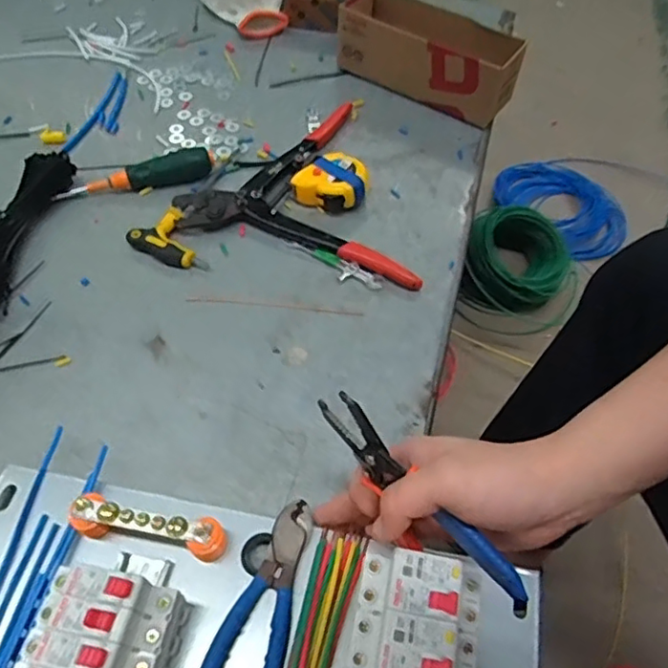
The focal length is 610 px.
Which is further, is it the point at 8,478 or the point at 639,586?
the point at 639,586

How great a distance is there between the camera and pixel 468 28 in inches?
29.94

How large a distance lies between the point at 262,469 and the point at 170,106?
1.681 feet

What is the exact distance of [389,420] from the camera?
0.524m

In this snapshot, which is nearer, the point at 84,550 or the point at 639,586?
the point at 84,550

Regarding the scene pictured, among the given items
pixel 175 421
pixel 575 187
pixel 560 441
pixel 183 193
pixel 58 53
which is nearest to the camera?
pixel 560 441

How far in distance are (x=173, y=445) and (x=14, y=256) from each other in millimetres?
277

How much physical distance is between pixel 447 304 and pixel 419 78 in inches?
13.61

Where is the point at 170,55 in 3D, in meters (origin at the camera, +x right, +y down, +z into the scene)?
(-0.225, -0.384, 0.841)

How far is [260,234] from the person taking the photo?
0.642 metres

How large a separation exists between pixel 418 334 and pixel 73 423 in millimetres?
308

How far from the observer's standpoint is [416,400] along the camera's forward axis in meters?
0.533

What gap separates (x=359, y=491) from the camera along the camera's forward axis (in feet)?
1.335

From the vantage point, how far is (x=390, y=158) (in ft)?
2.403

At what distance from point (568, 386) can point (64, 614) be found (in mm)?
466

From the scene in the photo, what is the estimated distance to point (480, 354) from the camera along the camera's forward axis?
1.093 meters

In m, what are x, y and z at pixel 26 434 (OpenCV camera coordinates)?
(-0.250, 0.082, 0.515)

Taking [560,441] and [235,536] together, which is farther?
[235,536]

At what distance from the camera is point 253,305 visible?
59.0 cm

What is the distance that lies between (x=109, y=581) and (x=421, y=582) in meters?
0.184

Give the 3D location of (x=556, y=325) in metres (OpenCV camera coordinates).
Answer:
(0.406, -0.016, 1.085)

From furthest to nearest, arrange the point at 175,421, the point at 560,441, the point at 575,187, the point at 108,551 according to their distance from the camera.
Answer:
the point at 575,187
the point at 175,421
the point at 108,551
the point at 560,441

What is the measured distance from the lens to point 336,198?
0.652 meters
